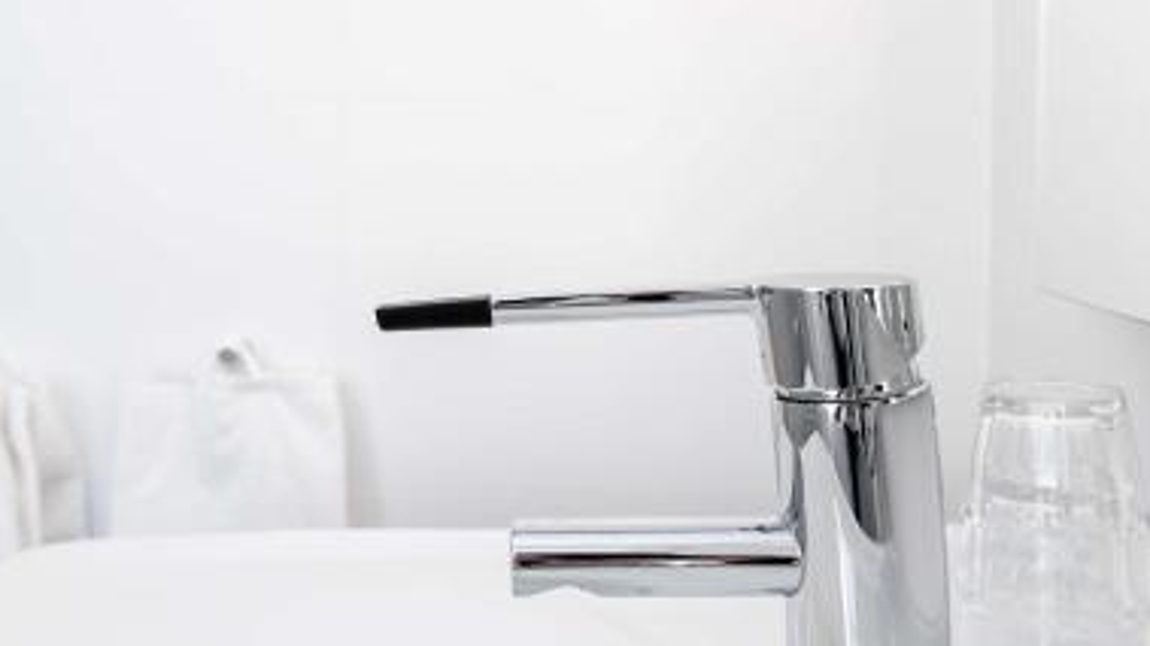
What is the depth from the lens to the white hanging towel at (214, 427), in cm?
92.7
